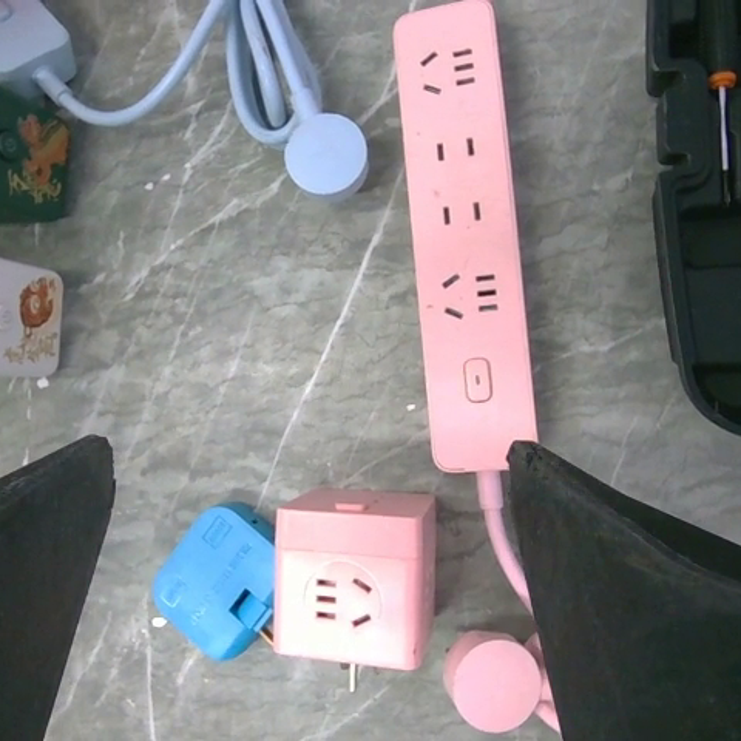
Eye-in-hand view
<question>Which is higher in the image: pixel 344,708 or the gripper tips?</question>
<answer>the gripper tips</answer>
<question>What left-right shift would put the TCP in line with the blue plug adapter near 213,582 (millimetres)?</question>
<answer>51 left</answer>
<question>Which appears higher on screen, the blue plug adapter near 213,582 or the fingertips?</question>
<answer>the fingertips</answer>
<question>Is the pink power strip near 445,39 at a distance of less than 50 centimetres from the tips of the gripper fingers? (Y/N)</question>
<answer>Y</answer>
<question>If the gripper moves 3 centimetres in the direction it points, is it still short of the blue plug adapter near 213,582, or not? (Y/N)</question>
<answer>Y</answer>
